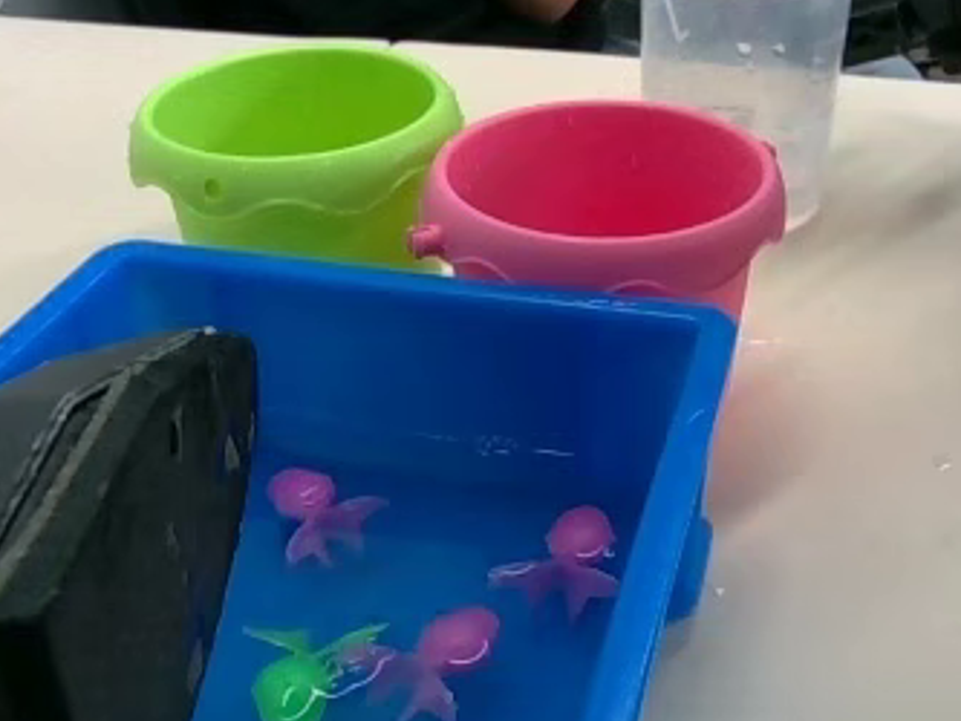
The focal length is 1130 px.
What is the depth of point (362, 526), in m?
0.338
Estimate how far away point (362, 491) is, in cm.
34.9
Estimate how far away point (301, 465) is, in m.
0.360
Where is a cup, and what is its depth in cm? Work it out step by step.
Pixel: (748, 59)
Endpoints: (638, 55), (834, 87)
Apparent span = √((834 − 638)² + (87 − 55)²) = 199 px
Real span ≈ 8.2 cm
Distance = focal length × real span ÷ apparent span = 1130 × 8.2 ÷ 199 = 46.6 cm
